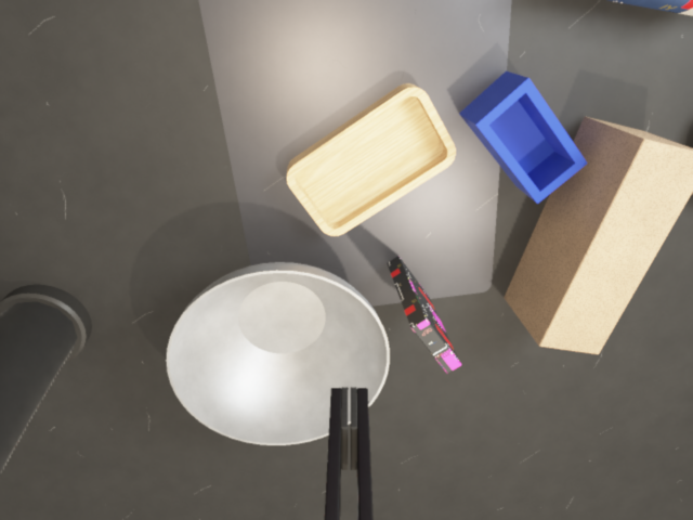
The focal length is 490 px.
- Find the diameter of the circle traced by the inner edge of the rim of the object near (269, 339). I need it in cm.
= 20.6
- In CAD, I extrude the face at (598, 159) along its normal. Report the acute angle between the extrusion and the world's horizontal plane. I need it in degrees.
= 0
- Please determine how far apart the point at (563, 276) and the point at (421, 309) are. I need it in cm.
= 14.7
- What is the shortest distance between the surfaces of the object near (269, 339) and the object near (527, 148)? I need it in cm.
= 17.5
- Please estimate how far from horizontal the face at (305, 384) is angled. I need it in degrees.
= 47
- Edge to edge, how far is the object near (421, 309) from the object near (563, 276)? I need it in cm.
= 9.0
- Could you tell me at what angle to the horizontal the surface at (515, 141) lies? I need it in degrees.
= 0
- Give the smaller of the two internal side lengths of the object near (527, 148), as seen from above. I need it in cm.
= 3.9
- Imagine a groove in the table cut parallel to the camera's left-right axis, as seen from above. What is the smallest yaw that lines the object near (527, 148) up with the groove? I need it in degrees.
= 47
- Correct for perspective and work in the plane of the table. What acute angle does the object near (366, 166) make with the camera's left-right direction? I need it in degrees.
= 33
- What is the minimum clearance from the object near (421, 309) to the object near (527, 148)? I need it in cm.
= 13.7
